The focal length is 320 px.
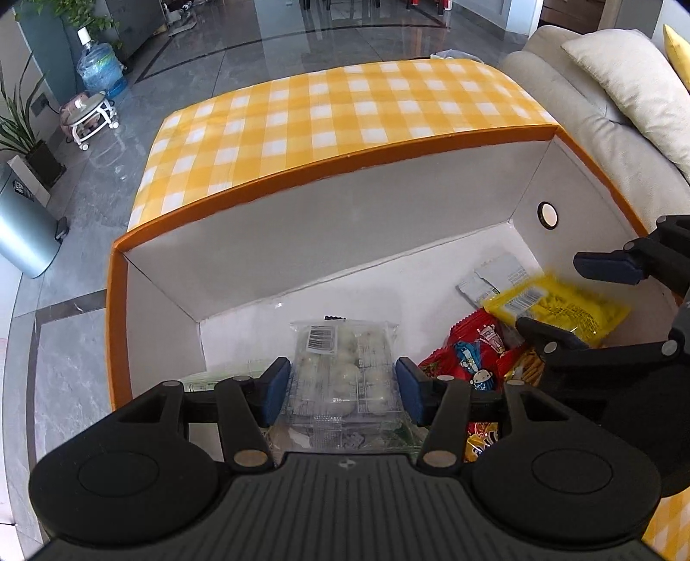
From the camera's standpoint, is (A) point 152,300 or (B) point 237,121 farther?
(B) point 237,121

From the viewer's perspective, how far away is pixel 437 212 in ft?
0.716

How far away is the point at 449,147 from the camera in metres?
0.164

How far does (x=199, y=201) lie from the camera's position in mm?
141

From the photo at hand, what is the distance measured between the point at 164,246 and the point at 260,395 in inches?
4.05

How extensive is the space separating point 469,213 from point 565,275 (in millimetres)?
96

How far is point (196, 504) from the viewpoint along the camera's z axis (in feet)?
0.143

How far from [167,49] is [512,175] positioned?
2.750 meters

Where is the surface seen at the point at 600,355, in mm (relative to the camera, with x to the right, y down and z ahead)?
(100, 26, 95)

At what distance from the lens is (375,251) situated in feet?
0.778

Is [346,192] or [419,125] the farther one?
[419,125]

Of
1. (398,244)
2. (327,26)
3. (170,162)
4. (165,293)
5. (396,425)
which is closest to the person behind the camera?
(396,425)

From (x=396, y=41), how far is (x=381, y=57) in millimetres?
297

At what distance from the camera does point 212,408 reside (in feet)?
0.292

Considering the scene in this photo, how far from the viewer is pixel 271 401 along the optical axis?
108 millimetres

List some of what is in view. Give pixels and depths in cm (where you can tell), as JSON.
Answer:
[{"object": "yellow checked tablecloth", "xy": [345, 108], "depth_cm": 35.5}, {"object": "grey bin", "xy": [22, 233]}, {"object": "yellow snack packet", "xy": [574, 307], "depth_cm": 16.4}, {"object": "orange-rimmed box", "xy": [302, 242], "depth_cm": 19.6}]

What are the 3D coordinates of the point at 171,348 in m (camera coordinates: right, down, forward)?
(-0.107, 0.037, 0.173)

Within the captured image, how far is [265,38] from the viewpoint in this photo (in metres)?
1.518
